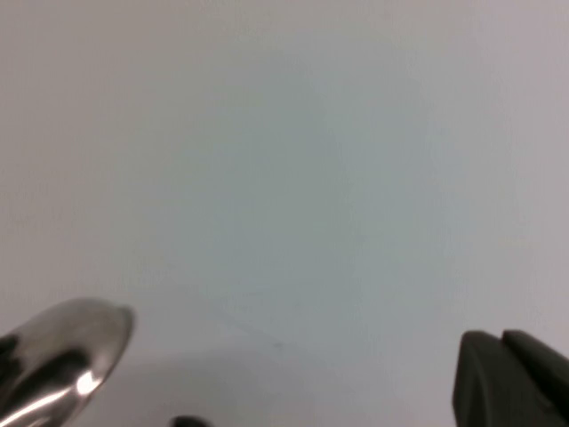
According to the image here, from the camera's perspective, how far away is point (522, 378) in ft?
0.306

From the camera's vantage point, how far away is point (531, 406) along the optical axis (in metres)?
0.085

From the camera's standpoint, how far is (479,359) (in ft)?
0.336

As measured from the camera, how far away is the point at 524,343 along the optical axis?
107mm
